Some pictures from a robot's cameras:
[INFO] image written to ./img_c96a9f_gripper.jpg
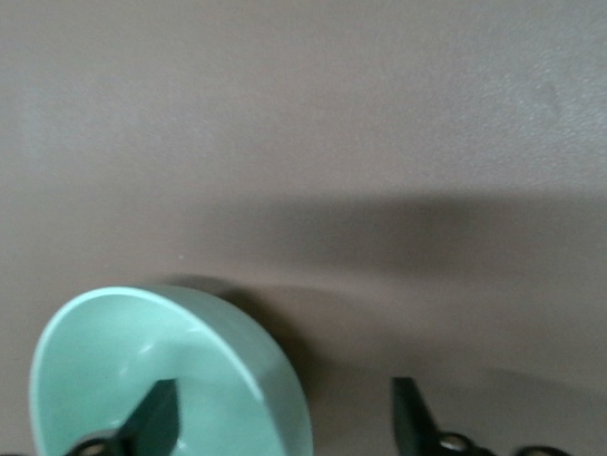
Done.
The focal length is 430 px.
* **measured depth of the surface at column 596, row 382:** 14.6 cm
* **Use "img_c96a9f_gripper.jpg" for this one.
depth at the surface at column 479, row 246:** 15.8 cm
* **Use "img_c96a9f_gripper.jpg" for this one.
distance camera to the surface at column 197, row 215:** 21.1 cm
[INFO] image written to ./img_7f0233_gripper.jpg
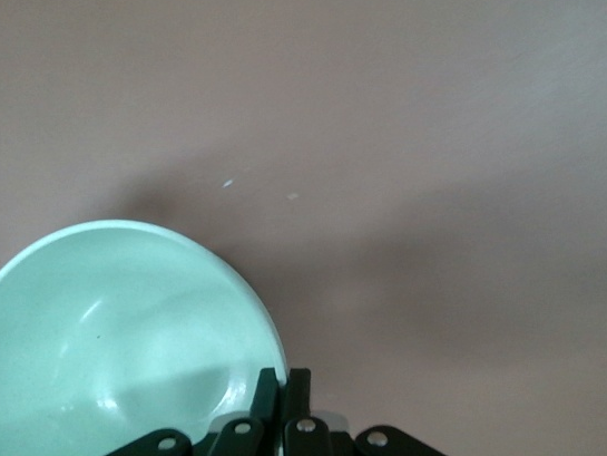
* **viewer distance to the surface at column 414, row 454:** 10.1 cm
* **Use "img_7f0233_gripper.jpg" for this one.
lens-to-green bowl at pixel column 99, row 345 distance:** 19.8 cm
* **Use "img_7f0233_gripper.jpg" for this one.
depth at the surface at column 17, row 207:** 42.1 cm
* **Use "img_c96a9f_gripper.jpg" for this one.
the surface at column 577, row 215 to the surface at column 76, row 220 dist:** 24.7 cm
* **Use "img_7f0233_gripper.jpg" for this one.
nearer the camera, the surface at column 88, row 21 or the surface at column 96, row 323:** The surface at column 96, row 323
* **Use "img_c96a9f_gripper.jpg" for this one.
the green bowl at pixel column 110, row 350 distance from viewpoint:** 21.6 cm
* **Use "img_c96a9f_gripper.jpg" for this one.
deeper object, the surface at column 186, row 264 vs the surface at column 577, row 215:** The surface at column 186, row 264
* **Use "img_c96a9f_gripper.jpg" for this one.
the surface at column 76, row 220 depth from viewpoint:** 24.8 cm
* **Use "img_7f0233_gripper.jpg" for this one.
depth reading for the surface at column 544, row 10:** 28.4 cm
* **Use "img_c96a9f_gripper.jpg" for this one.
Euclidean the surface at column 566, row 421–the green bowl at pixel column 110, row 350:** 20.2 cm
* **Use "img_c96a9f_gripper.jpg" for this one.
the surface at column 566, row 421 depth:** 15.1 cm
